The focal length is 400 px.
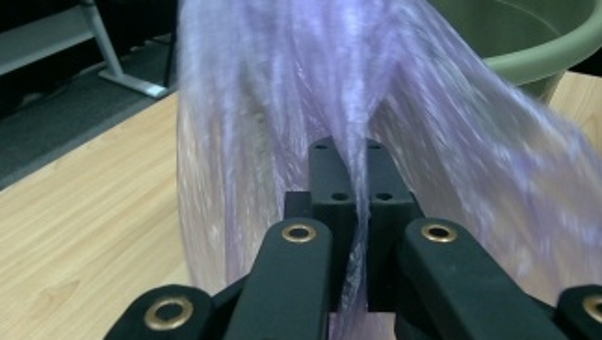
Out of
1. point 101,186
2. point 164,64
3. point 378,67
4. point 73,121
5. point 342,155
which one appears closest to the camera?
point 342,155

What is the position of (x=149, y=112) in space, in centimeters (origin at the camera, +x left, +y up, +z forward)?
(19.7, 7.5, 53.0)

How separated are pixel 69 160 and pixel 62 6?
6.041ft

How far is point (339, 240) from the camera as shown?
8.2 centimetres

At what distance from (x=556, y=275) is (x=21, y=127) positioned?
2.118 m

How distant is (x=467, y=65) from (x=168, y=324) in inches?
4.88

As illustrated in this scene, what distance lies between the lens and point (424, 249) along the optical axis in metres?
0.069

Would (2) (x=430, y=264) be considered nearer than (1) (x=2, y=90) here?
Yes

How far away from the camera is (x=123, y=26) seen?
219.9 centimetres

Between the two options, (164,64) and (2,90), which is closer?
(2,90)

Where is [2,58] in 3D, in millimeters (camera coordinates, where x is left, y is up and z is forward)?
(1236, 463, 1687)

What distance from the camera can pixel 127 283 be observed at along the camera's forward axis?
324 millimetres

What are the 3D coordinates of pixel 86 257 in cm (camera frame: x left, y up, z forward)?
(18.3, -7.5, 34.9)

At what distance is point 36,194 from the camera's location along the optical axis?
421mm

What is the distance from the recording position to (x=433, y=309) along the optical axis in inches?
2.46

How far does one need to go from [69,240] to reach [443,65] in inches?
14.14

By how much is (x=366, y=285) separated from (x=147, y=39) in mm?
2560

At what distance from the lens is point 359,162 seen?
3.65 inches

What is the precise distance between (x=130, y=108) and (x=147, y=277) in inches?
67.49

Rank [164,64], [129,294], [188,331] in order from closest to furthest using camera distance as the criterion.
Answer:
[188,331], [129,294], [164,64]

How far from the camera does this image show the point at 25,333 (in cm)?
29.9

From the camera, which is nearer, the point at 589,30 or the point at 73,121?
the point at 589,30

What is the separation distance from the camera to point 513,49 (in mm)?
255
